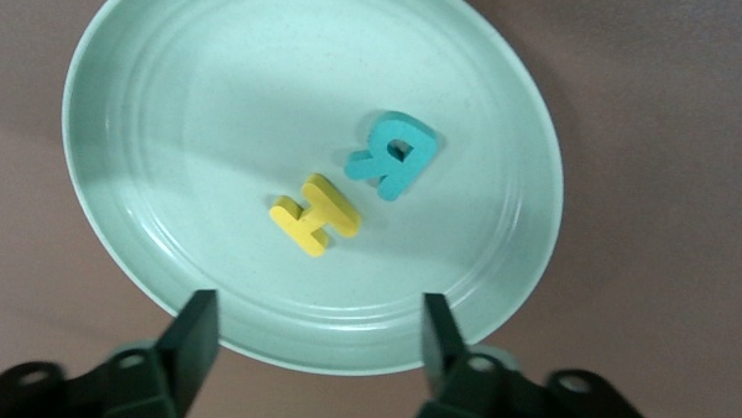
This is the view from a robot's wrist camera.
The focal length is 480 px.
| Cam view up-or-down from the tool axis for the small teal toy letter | Up |
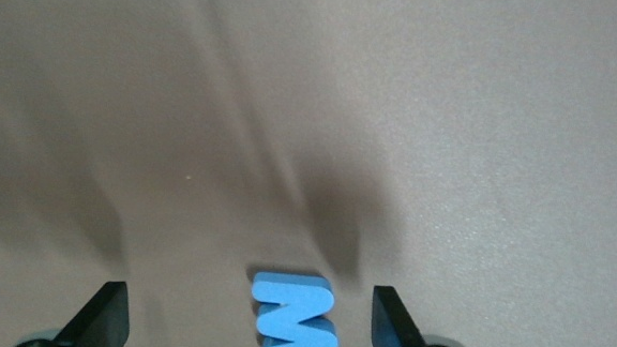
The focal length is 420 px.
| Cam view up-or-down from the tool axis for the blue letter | Down |
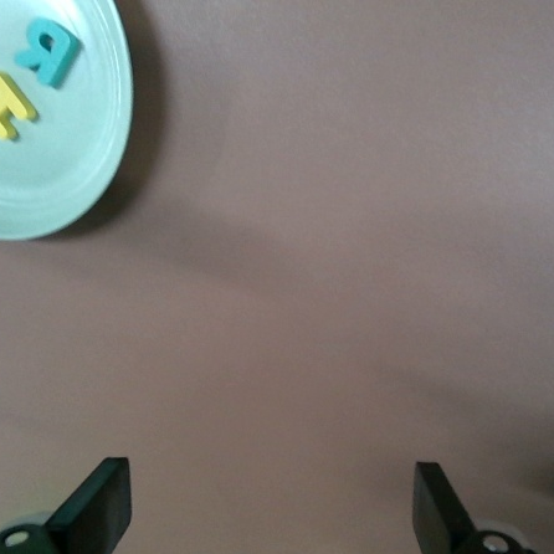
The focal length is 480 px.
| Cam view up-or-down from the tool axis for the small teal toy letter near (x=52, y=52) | Up |
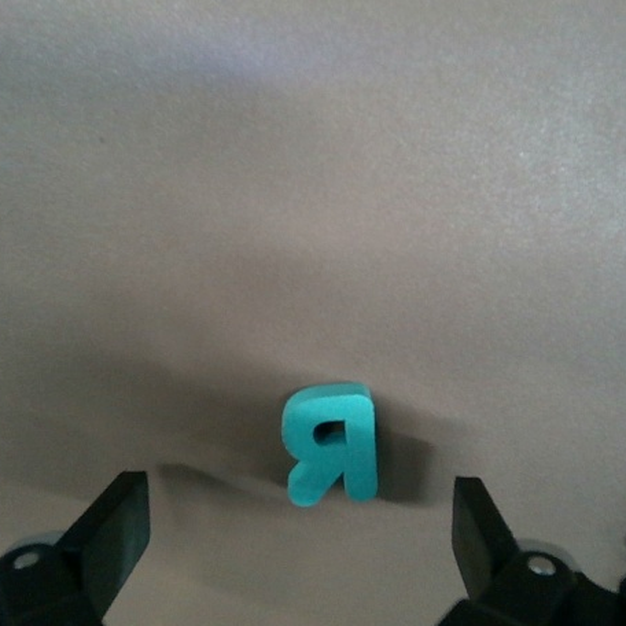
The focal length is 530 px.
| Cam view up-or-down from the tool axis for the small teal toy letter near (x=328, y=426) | Up |
